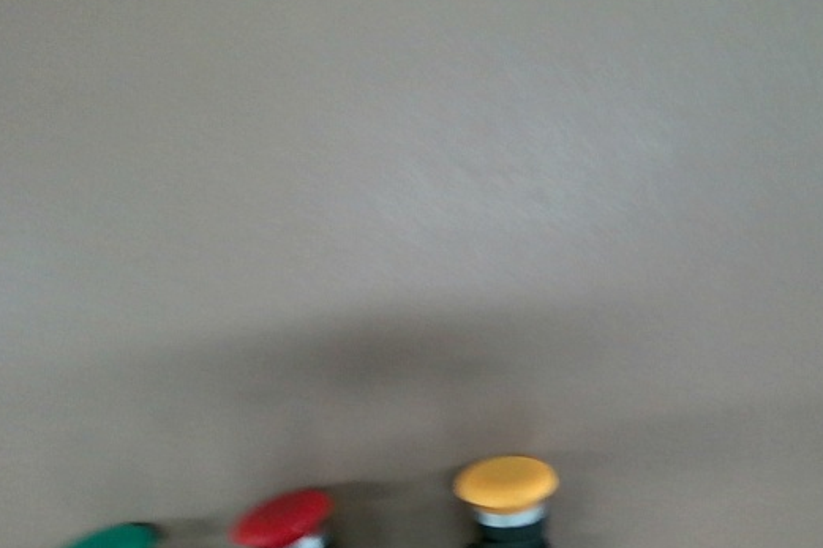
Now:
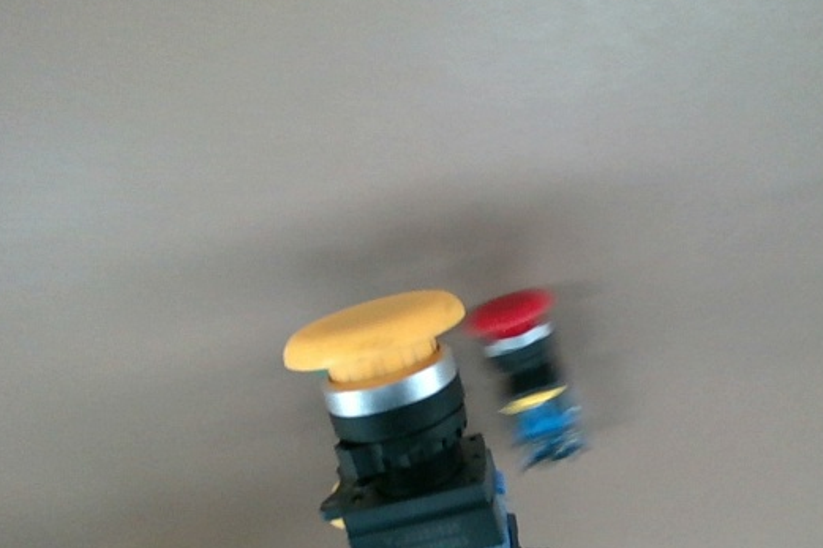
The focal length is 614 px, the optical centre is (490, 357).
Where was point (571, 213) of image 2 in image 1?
[364, 413]
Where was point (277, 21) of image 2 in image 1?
[46, 197]
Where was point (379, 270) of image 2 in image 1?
[147, 463]
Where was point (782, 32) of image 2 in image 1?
[576, 249]
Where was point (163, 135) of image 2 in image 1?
out of view
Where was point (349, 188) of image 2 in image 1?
[117, 373]
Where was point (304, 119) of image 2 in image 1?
[69, 297]
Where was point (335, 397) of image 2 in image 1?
moved
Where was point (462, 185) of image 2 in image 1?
[244, 377]
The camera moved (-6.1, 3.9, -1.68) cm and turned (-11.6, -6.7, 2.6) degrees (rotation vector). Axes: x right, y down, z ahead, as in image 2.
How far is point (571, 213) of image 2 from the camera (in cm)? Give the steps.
Match in image 1: (364, 413)
Lens distortion: small
Corrected for the turn = (364, 413) rotated by (11.6, 6.7, -2.6) degrees = (437, 292)
Shift in x = 437 - 571 = -134 px
Pixels from centre = 437 - 490 = -53 px
Depth = (focal length * move right - pixels from centre * move ahead) / shift = (614 * (-6.1) - (-53) * (-1.68)) / (-134) = (-3745.4 - 89.04) / (-134) = -3834.44 / (-134) = 28.6 cm
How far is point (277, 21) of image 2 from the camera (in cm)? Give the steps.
Match in image 1: (46, 197)
Lens distortion: small
Corrected for the turn = (46, 197) rotated by (11.6, 6.7, -2.6) degrees = (112, 93)
Shift in x = 112 - 277 = -165 px
Pixels from centre = 112 - 490 = -378 px
Depth = (focal length * move right - pixels from centre * move ahead) / shift = (614 * (-6.1) - (-378) * (-1.68)) / (-165) = (-3745.4 - 635.04) / (-165) = -4380.44 / (-165) = 26.5 cm
